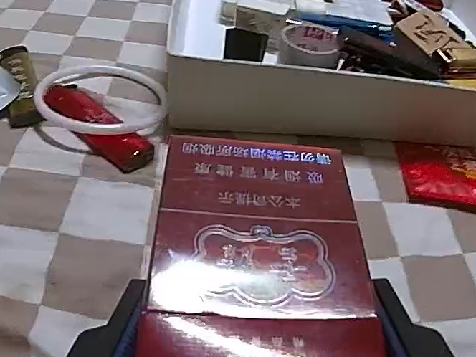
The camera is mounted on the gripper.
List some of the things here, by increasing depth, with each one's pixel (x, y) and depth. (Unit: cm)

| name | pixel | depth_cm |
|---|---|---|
| red lighter | [130, 152] | 21.8 |
| white ring | [64, 76] | 25.9 |
| white tape roll | [306, 44] | 29.0 |

